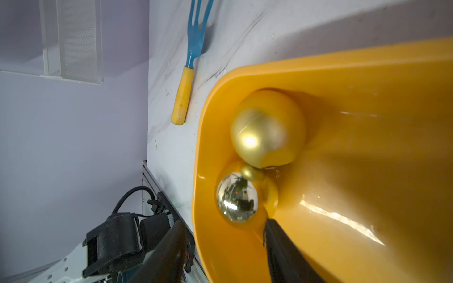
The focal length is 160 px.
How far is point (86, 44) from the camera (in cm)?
36.9
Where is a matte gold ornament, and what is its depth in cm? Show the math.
Pixel: (265, 129)
Opposite edges: (234, 119), (304, 142)
Size in the image = sqrt((304 - 234)**2 + (142 - 119)**2) = 74 px
Actual size ~ 5.4 cm
Depth = focal length * actual size / size in the image = 160 * 5.4 / 74 = 11.7 cm
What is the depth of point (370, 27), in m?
0.101
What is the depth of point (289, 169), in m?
0.147
